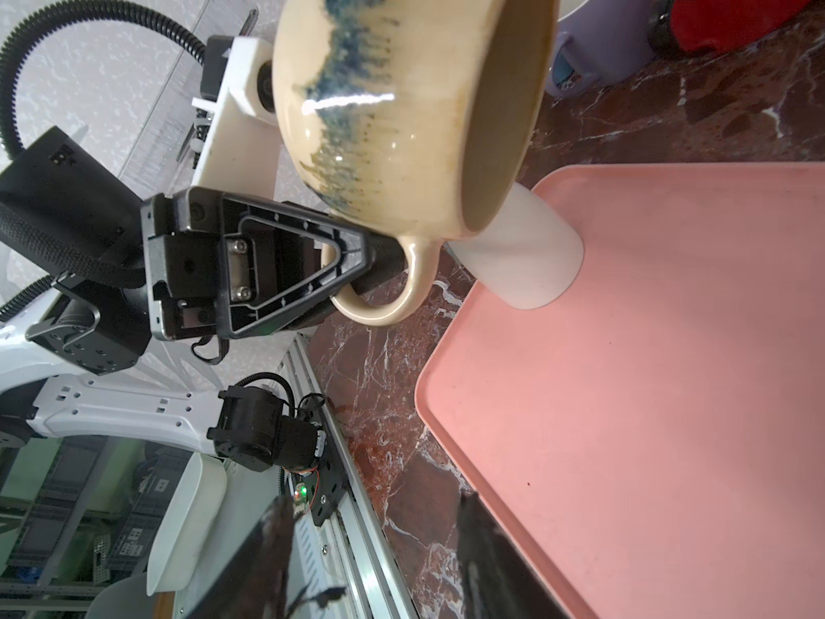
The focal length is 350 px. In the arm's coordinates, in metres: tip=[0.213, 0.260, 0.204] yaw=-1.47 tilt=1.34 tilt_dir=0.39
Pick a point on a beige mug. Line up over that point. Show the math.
Beige mug: pixel (408, 84)
Spot straight below the gripper: (657, 582)
Error right in the picture ≈ 0.063 m (measured in the arm's xy plane; from this camera angle, the point appears left of the landing spot)
Error up in the picture ≈ 0.078 m
Picture right, in the arm's axes = (cos(yaw), sin(yaw)) = (cos(-1.47), sin(-1.47)) = (0.101, -0.995)
Picture up, in the arm's axes = (-sin(yaw), cos(yaw)) = (0.995, 0.101)
Move = error right × picture right + error up × picture up = 0.063 × (0.101, -0.995) + 0.078 × (0.995, 0.101) = (0.084, -0.055) m
Target = tip + move = (0.213, 0.260) + (0.084, -0.055) = (0.297, 0.205) m
Distance to move = √(0.084² + (-0.055)²) = 0.100 m
Lined up already (within 0.02 m)? 0.100 ≥ 0.02, so no
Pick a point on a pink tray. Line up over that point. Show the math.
Pink tray: pixel (653, 420)
Spot straight below the gripper: (657, 582)
Error right in the picture ≈ 0.034 m
Error up in the picture ≈ 0.072 m
Picture right, in the arm's axes = (cos(yaw), sin(yaw)) = (cos(-1.47), sin(-1.47)) = (0.101, -0.995)
Picture up, in the arm's axes = (-sin(yaw), cos(yaw)) = (0.995, 0.101)
Move = error right × picture right + error up × picture up = 0.034 × (0.101, -0.995) + 0.072 × (0.995, 0.101) = (0.075, -0.027) m
Target = tip + move = (0.213, 0.260) + (0.075, -0.027) = (0.288, 0.233) m
Distance to move = √(0.075² + (-0.027)²) = 0.080 m
Lined up already (within 0.02 m)? 0.080 ≥ 0.02, so no
